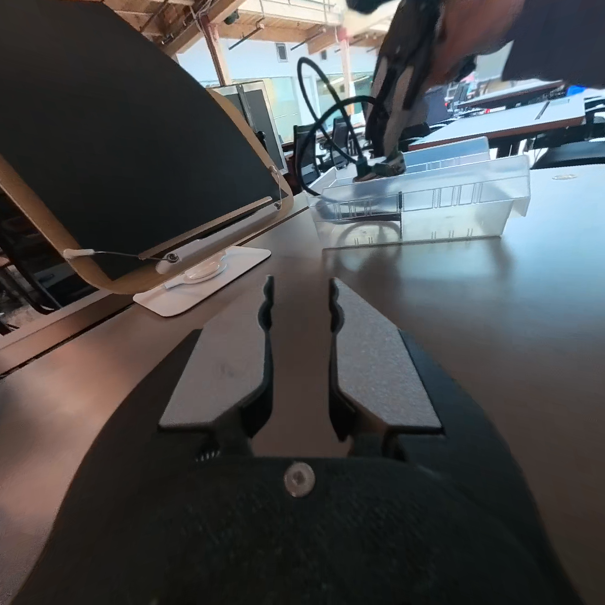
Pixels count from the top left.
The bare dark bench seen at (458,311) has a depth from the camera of 10 in.
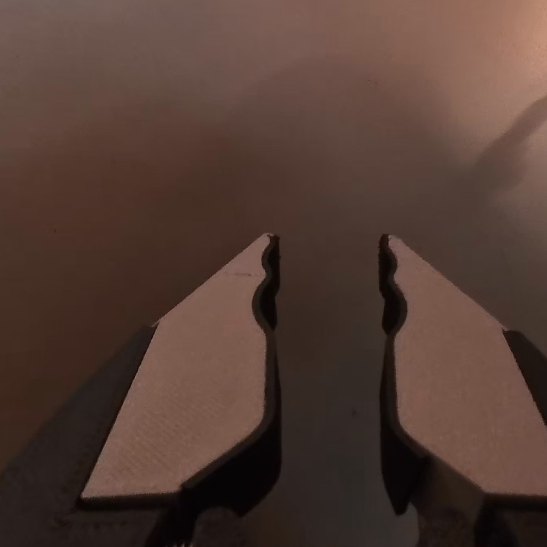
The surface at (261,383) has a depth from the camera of 3 in.
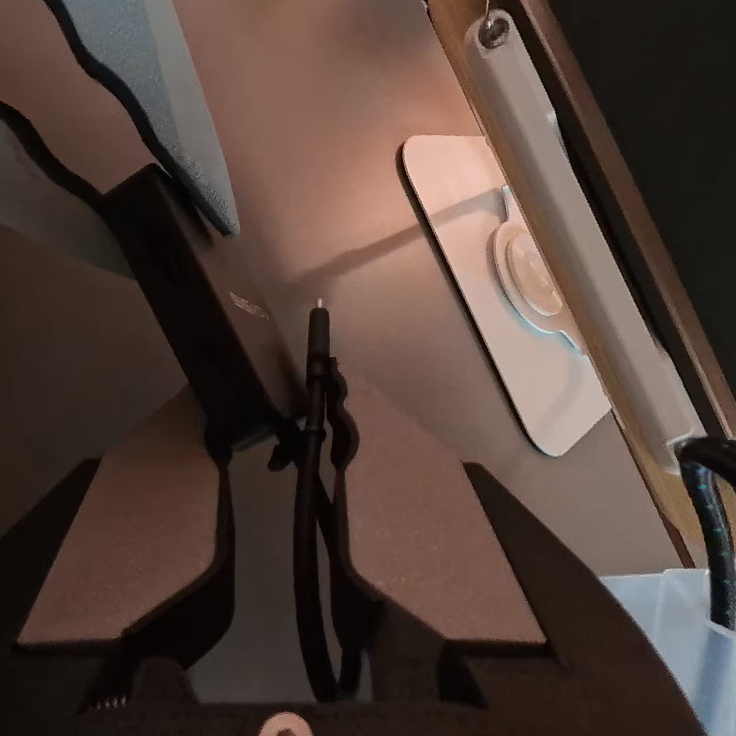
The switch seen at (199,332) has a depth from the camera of 4 in.
